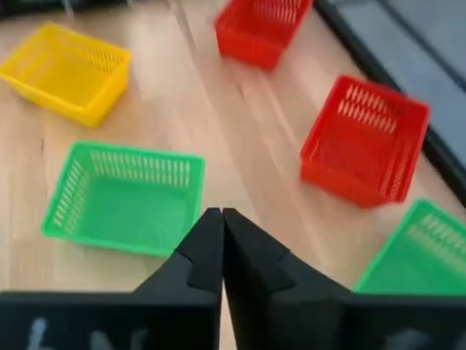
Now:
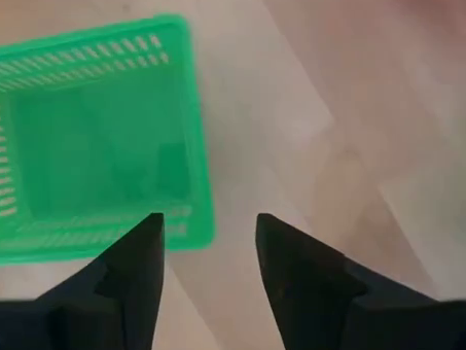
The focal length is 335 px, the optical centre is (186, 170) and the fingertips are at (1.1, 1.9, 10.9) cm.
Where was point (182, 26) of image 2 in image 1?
[203, 163]
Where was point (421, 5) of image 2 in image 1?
[308, 194]
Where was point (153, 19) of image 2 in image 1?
[191, 155]
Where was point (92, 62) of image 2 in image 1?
[151, 171]
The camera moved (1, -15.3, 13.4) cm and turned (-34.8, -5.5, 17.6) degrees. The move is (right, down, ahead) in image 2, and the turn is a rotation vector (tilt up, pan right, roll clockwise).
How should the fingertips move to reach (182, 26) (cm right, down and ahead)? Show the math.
Same point in image 1: (203, 163)
Lens distortion: small
With the camera's turn undone = (203, 163) rotated by (34.8, 5.5, -17.6) degrees = (203, -84)
Parallax in y = -84 - 26 = -110 px
Pixels from centre = -84 - 170 = -254 px
Depth = (focal length * move down - pixels from centre * move ahead) / parallax = (335 * (-15.3) - (-254) * 13.4) / (-110) = (-5125.5 - (-3403.6)) / (-110) = -1721.9 / (-110) = 15.7 cm
Right of the camera = (x - centre x) * depth / focal length = (182 - 186) * 15.7 / 335 = -0.2 cm
Down from the camera = (y - centre y) * depth / focal length = (26 - 170) * 15.7 / 335 = -6.7 cm
Offset = (right, down, depth) - fingertips = (-0.2, -6.7, 15.7) - (1.1, 1.9, 10.9) = (-1.3, -8.6, 4.8) cm
Between the fingers? no
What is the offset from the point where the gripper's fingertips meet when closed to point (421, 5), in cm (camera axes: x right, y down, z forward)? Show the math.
Same point in image 1: (308, 194)
Lens distortion: small
With the camera's turn undone = (308, 194) rotated by (34.8, 5.5, -17.6) degrees = (341, -89)
Parallax in y = -89 - 5 = -94 px
Pixels from centre = -89 - 170 = -259 px
Depth = (focal length * move down - pixels from centre * move ahead) / parallax = (335 * (-15.3) - (-259) * 13.4) / (-94) = (-5125.5 - (-3470.6)) / (-94) = -1654.9 / (-94) = 17.6 cm
Right of the camera ~ 12.5 cm
Down from the camera ~ -8.8 cm
Offset = (right, down, depth) - fingertips = (12.5, -8.8, 17.6) - (1.1, 1.9, 10.9) = (11.4, -10.7, 6.7) cm
Between the fingers? no
